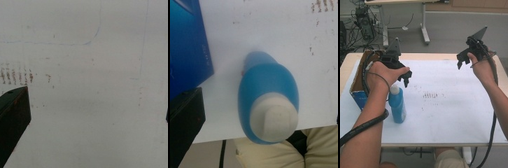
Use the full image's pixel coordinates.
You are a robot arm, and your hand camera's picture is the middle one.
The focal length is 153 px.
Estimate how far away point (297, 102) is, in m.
0.123
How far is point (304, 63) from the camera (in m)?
0.283
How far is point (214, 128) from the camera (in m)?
0.307
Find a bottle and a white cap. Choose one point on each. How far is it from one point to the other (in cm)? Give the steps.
Bottle: pixel (268, 92), depth ≈ 10.9 cm
White cap: pixel (273, 119), depth ≈ 9.1 cm
Gap in the image plane ≈ 1.6 cm
Depth gap = 10.9 - 9.1 = 1.8 cm
Distance = √(gap in the image plane² + depth gap²) = √(1.6² + 1.8²) = 2.4 cm
